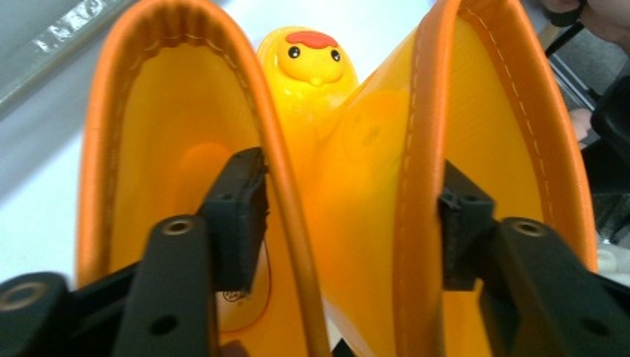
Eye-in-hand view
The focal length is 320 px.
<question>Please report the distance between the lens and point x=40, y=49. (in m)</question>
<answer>0.226m.</answer>
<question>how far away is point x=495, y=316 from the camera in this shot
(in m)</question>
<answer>0.070m.</answer>
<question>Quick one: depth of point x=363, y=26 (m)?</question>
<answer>0.290m.</answer>
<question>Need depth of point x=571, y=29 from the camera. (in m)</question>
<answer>0.359m.</answer>
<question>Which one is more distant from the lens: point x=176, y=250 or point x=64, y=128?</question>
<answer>Point x=64, y=128.</answer>
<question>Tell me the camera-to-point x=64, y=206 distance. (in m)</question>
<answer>0.221m.</answer>
